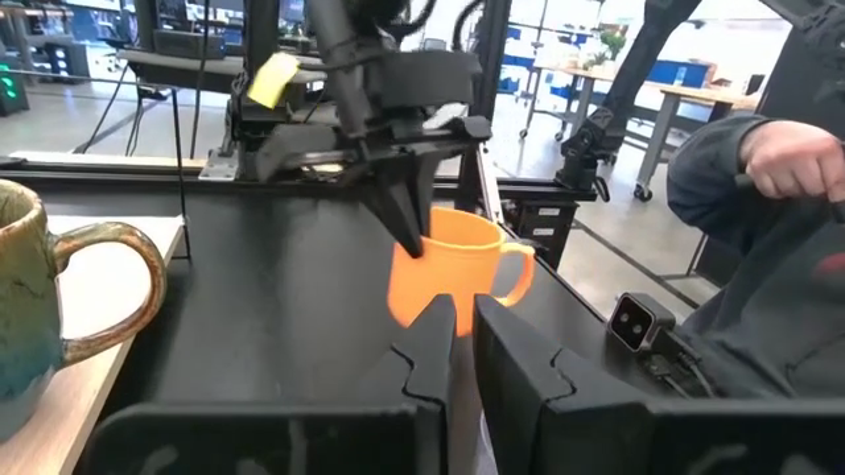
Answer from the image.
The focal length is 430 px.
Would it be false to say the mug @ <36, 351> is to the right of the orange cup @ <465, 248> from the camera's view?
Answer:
Yes.
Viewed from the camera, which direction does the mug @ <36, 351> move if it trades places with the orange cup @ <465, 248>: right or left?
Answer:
Right.
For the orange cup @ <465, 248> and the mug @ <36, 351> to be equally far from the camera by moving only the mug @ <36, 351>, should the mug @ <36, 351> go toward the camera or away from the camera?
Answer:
Away from the camera.
